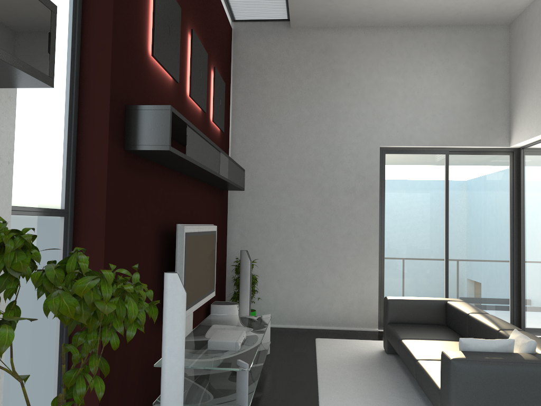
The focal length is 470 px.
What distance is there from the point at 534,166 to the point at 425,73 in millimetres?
2004

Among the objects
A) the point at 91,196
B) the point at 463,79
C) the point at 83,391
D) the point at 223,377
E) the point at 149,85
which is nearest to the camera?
the point at 83,391

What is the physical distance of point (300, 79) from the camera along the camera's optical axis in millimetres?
7074

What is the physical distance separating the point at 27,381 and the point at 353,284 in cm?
509

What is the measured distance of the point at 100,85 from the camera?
2.88 meters

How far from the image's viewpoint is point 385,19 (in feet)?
22.2

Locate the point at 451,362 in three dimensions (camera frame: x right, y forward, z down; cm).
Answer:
(118, 305, 104)

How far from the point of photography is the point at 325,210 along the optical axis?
274 inches

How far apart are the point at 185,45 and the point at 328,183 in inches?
125

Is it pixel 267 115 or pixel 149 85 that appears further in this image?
pixel 267 115

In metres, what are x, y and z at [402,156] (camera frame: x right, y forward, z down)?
(1.97, 7.00, -0.70)

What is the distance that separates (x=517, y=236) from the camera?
22.3 feet

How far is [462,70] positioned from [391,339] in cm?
415

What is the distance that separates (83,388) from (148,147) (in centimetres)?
209

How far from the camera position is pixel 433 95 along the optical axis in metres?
6.90

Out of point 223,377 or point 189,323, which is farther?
point 189,323

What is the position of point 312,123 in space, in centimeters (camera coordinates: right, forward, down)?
(63, 703, -119)

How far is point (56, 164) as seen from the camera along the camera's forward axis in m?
2.67

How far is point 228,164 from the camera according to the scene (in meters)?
5.32

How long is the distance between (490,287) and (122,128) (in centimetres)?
587

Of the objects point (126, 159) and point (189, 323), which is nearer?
point (126, 159)

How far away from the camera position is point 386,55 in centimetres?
698

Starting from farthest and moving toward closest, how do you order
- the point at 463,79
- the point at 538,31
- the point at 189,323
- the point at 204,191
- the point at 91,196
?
1. the point at 463,79
2. the point at 538,31
3. the point at 204,191
4. the point at 189,323
5. the point at 91,196
